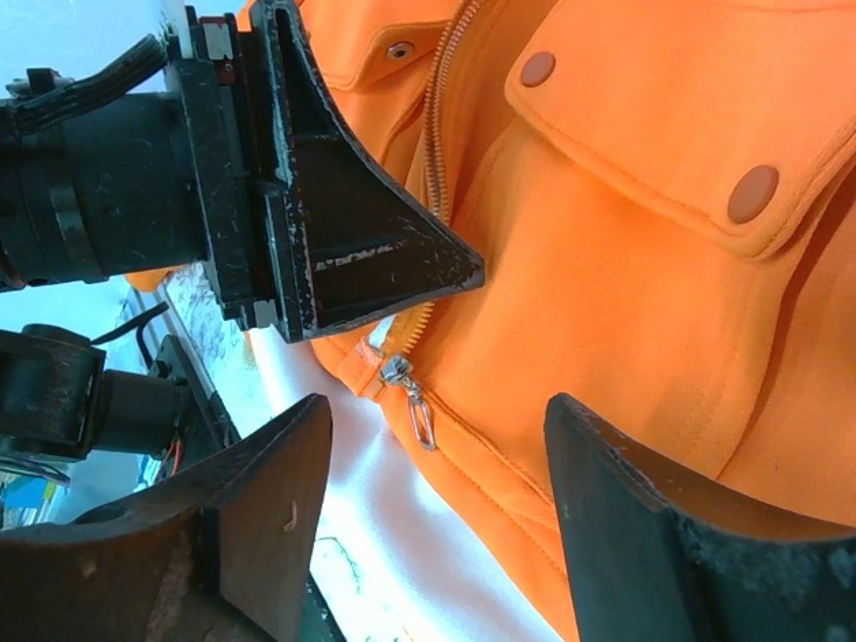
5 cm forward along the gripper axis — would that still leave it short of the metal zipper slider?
yep
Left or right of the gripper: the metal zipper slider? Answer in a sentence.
To bring the tool in line with the metal zipper slider, nudge it left.
